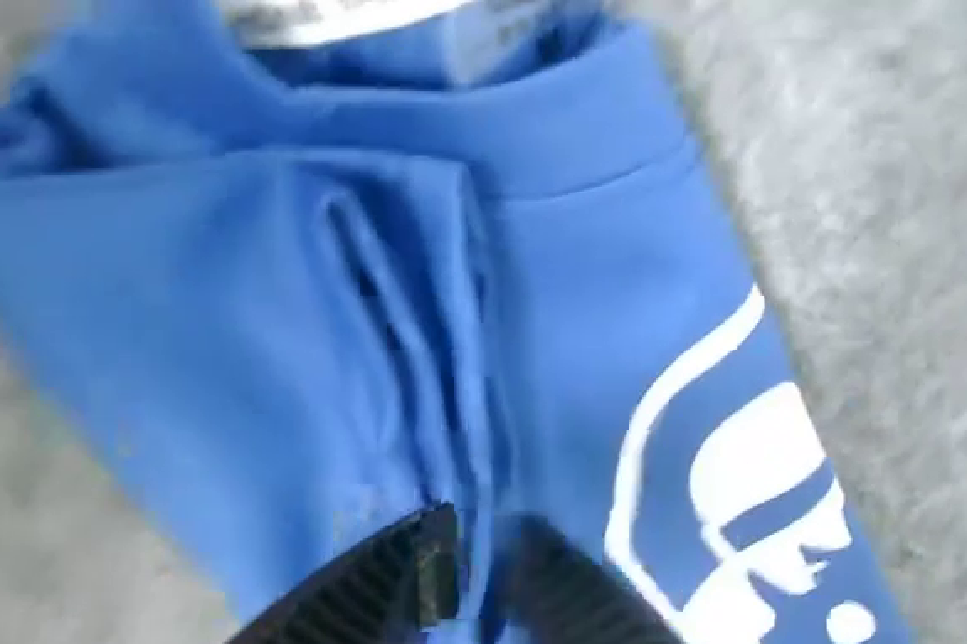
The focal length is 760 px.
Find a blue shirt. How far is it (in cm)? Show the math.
Position in the image: (211, 337)
Opposite edges: (199, 550), (764, 302)
Span in pixels = √((764 − 199)² + (550 − 302)²) = 617 px
Actual span ≈ 12.9 cm
Depth = focal length × actual span / span in pixels = 760 × 12.9 / 617 = 15.9 cm
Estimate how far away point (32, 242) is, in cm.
14.2
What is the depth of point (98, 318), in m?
0.15
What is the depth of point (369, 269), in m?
0.14
